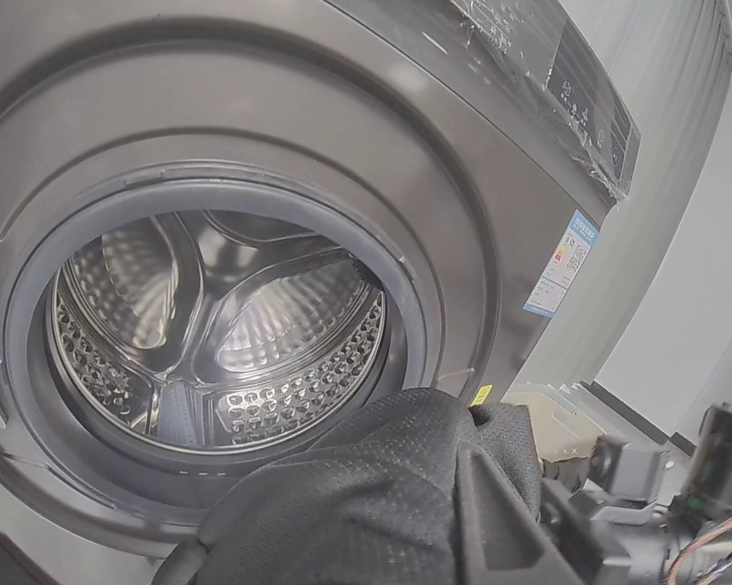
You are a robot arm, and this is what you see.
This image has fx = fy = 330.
Query: Work out how far the spot at pixel (403, 246) is from the camera's viewpoint. (in m) Digits only.
Result: 0.22
Query: how far is the spot at pixel (664, 134) from the spot at pixel (634, 515) in real life
(in m) Digits only.
Result: 1.87
Query: The spot at pixel (664, 134) and the spot at pixel (634, 515): which one is nearer to the camera?
Result: spot at pixel (634, 515)
Query: Which one is farther, camera-wise: the spot at pixel (578, 235) or the spot at pixel (155, 392)?
Result: spot at pixel (155, 392)
Query: What's the distance from my viewpoint to the spot at pixel (707, 147), in m? Digits only.
Result: 1.32
